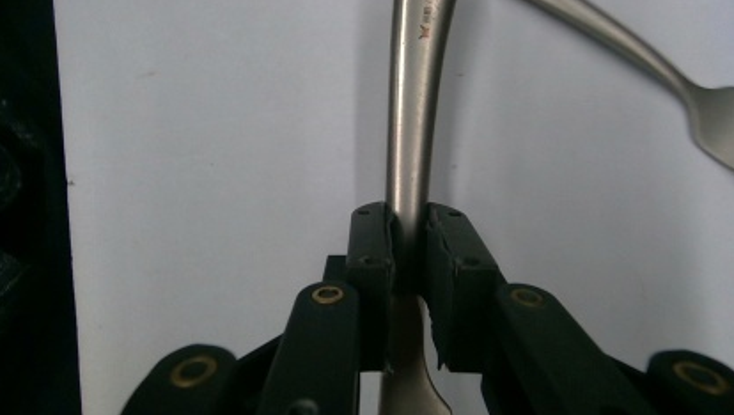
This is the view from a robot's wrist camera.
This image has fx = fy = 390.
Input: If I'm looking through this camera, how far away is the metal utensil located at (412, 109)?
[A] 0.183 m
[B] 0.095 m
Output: B
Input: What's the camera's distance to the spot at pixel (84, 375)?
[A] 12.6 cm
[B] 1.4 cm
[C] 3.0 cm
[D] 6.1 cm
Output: A
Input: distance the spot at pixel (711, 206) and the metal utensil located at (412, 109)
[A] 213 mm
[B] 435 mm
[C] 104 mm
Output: C
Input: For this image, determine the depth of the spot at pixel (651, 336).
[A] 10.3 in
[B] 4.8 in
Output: B
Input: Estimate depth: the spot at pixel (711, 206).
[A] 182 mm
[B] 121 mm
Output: B
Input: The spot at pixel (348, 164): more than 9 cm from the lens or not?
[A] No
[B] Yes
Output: B
